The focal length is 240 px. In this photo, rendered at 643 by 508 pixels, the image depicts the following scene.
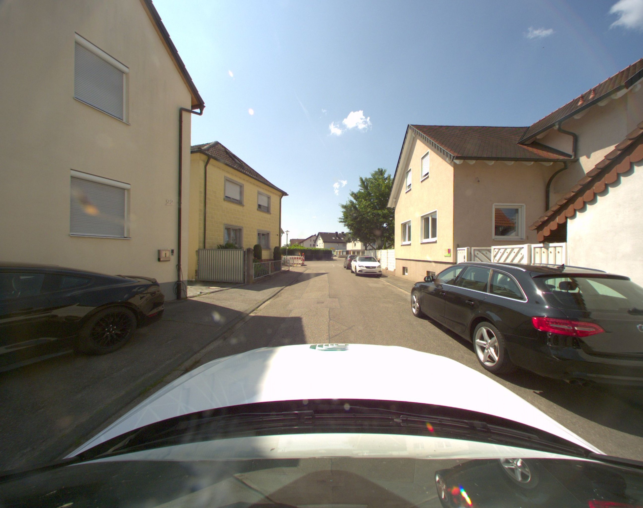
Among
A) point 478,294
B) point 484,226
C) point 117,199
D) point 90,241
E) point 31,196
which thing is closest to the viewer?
point 478,294

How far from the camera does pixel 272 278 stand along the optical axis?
14.0 meters

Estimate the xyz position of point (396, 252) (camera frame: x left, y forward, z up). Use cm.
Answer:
(-485, 1651, 3)

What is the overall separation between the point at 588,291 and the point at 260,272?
532 inches

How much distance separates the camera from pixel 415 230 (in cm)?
1317

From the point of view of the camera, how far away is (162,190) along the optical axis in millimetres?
6998

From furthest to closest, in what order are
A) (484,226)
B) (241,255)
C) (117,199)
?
(241,255) > (484,226) > (117,199)

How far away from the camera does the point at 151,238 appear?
6.71m

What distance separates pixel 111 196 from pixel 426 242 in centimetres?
1182

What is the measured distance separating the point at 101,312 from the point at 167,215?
438 cm

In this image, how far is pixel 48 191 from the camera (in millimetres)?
4777

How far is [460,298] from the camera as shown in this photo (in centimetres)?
386

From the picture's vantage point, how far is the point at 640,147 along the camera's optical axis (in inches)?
131

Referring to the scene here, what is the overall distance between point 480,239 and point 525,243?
13.7 feet

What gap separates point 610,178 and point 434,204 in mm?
7357

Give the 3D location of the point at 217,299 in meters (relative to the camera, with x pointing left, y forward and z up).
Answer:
(3.46, 7.64, -1.47)

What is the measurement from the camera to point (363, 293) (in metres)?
9.07

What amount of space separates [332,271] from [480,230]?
40.6 feet

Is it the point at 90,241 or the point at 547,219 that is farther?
the point at 90,241

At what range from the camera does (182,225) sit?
767cm

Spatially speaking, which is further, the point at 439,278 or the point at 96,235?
the point at 96,235

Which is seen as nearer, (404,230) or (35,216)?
(35,216)

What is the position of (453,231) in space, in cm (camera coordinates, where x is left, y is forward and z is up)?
(-503, 945, 82)
